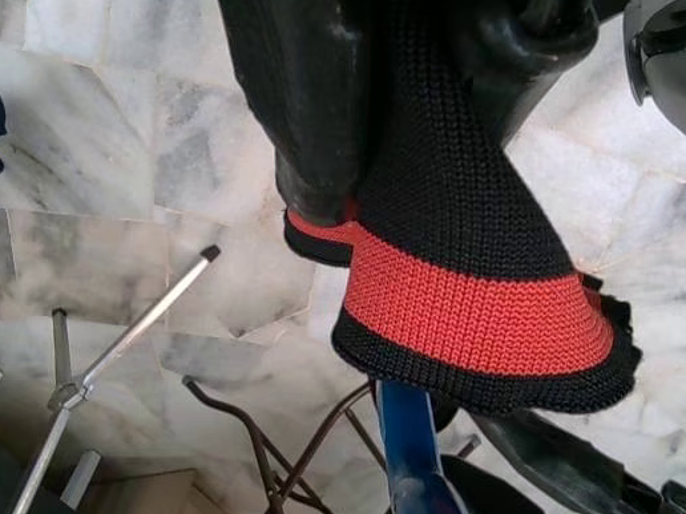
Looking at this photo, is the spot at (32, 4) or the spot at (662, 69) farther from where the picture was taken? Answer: The spot at (32, 4) sits farther back.
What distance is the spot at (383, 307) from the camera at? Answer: Close to 0.068m.
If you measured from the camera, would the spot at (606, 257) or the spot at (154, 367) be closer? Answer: Going with the spot at (606, 257).
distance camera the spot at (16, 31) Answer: Depth: 0.821m.
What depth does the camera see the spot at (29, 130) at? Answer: The spot at (29, 130) sits about 0.920m away.
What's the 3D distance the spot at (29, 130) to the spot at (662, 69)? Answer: Somewhere around 0.960m.
